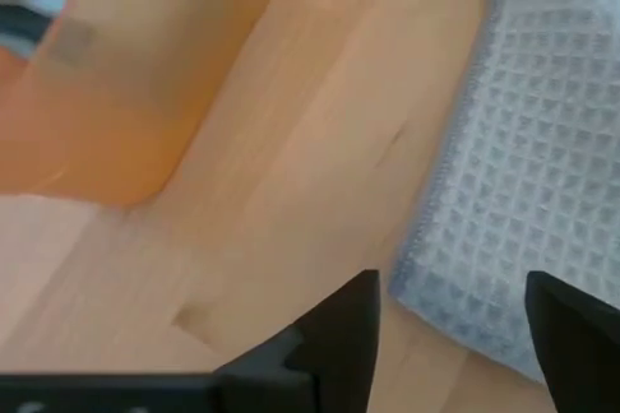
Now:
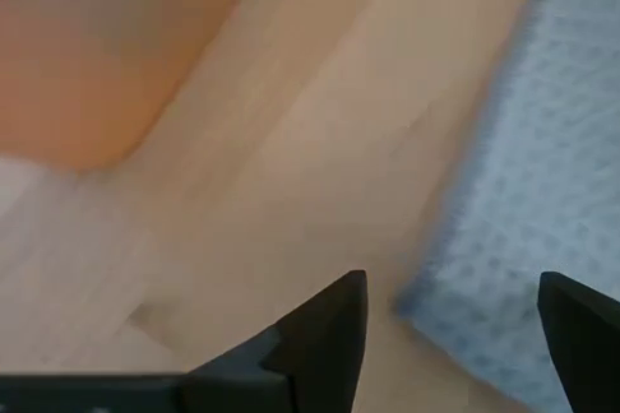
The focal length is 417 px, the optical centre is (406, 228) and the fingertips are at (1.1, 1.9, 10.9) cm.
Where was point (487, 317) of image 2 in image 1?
[464, 293]
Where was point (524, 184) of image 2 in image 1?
[489, 178]
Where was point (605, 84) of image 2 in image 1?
[551, 87]
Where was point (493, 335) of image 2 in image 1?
[470, 308]
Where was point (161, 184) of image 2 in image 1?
[192, 207]
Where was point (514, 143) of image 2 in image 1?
[479, 144]
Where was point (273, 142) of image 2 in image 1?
[281, 161]
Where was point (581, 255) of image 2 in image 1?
[543, 234]
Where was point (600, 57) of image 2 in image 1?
[545, 64]
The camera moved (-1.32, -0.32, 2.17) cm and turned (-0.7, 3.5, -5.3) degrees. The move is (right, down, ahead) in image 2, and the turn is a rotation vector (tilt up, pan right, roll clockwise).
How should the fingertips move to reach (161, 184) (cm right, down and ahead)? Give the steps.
Same point in image 1: (192, 207)
Lens distortion: small
Without the rotation = (192, 207) rotated by (0.7, -3.5, 5.3) degrees = (162, 180)
Disparity in y = 180 - 184 = -4 px, too small to triangulate
Estimated depth ≈ 12.5 cm
Right of the camera = (x - centre x) · depth / focal length = (161 - 406) · 12.5 / 417 = -7.3 cm
Down from the camera = (y - centre y) · depth / focal length = (184 - 228) · 12.5 / 417 = -1.3 cm
Offset = (right, down, depth) - fingertips = (-7.3, -1.3, 12.5) - (1.1, 1.9, 10.9) = (-8.4, -3.2, 1.6) cm
Between the fingers? no
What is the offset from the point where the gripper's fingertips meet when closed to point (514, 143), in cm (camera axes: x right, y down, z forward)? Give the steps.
Same point in image 1: (479, 144)
Lens distortion: small
Without the rotation = (479, 144) rotated by (0.7, -3.5, 5.3) degrees = (461, 145)
Disparity in x = 461 - 514 = -53 px
Pixels from centre = 461 - 406 = 55 px
Depth = (focal length · move right - pixels from centre · move ahead) / disparity = (417 · (-1.32) - 55 · 2.17) / (-53) = (-550.44 - 119.35) / (-53) = -669.79 / (-53) = 12.6 cm
Right of the camera = (x - centre x) · depth / focal length = (514 - 406) · 12.6 / 417 = 3.3 cm
Down from the camera = (y - centre y) · depth / focal length = (143 - 228) · 12.6 / 417 = -2.6 cm
Offset = (right, down, depth) - fingertips = (3.3, -2.6, 12.6) - (1.1, 1.9, 10.9) = (2.2, -4.5, 1.7) cm
Between the fingers? no
